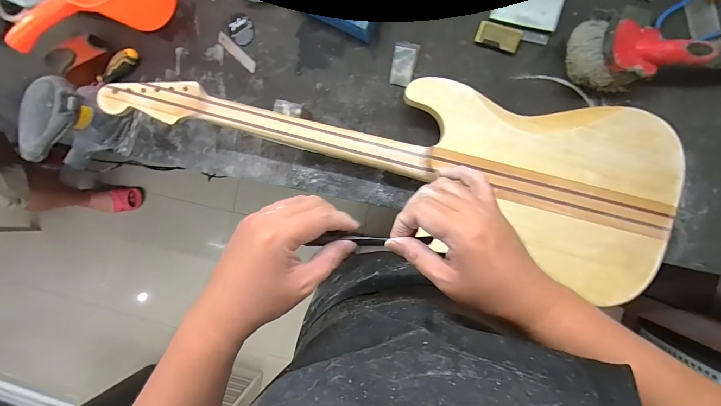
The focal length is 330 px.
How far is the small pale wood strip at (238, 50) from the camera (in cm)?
64.9
